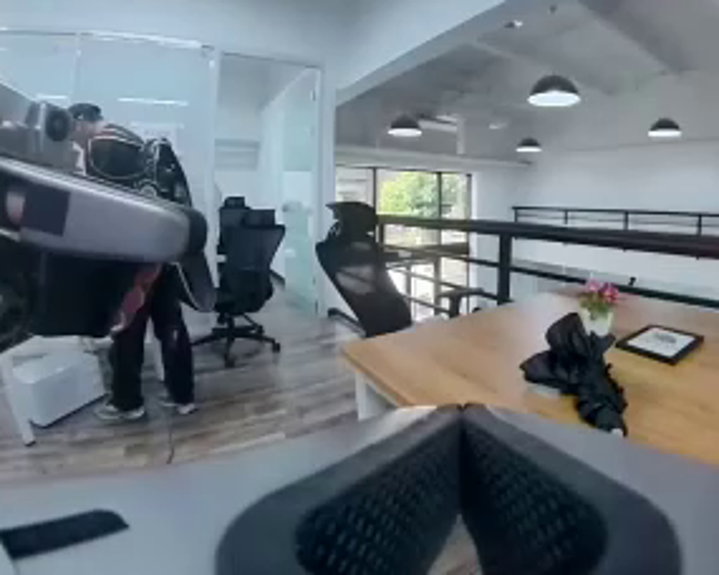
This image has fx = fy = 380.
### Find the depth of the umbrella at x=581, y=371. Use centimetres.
58.6 cm.

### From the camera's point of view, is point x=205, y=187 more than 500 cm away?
No.

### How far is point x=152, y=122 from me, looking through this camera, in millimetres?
2827 mm.

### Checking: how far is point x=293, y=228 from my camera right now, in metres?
3.963 m.

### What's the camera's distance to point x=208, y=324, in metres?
3.124 m.

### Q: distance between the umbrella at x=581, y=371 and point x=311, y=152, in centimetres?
333.6 cm.

